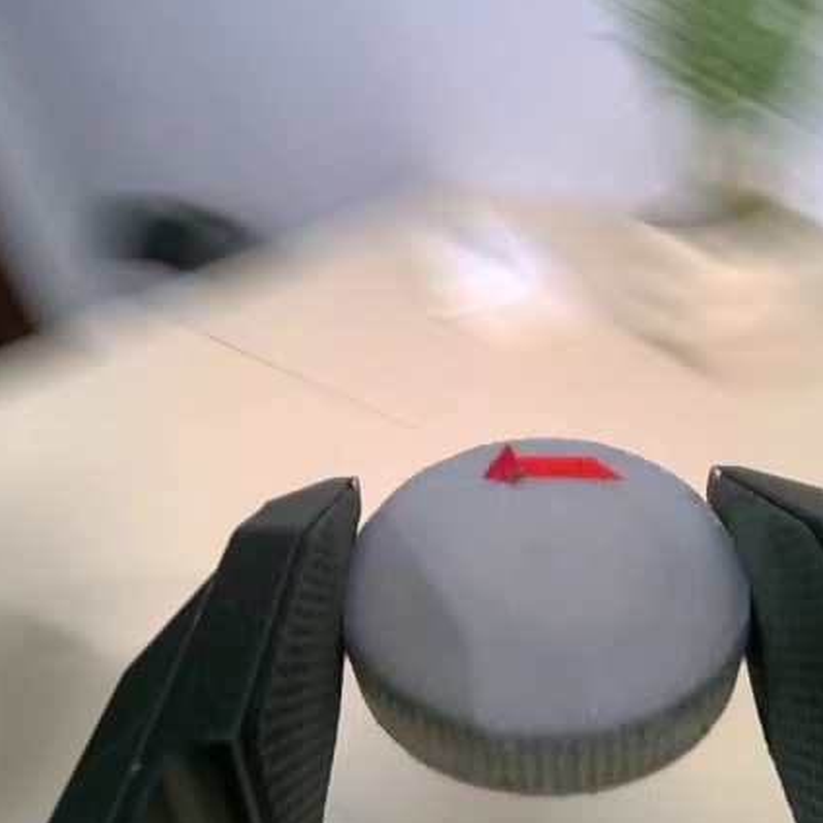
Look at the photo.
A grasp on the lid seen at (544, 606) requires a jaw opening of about 4 cm.
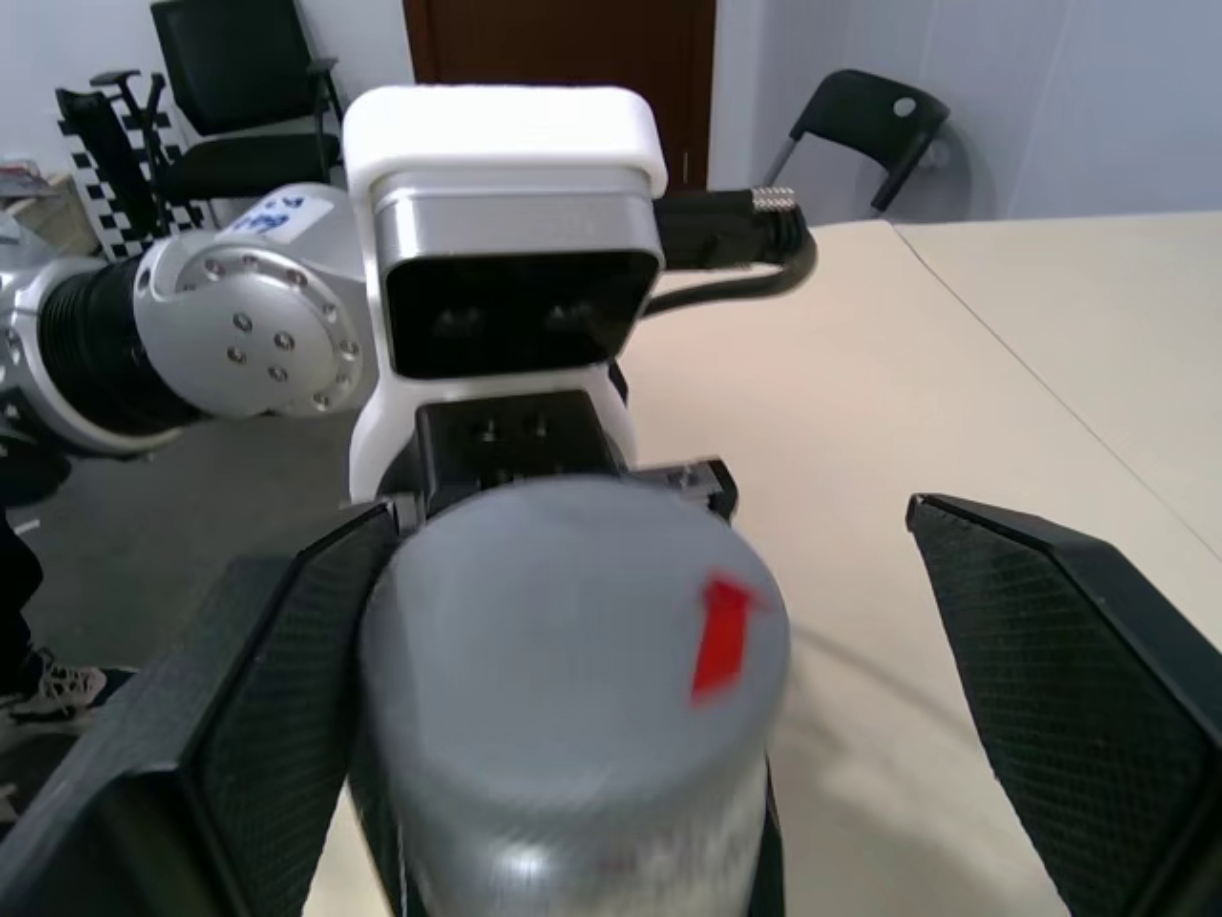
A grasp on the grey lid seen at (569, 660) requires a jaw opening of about 5 cm.
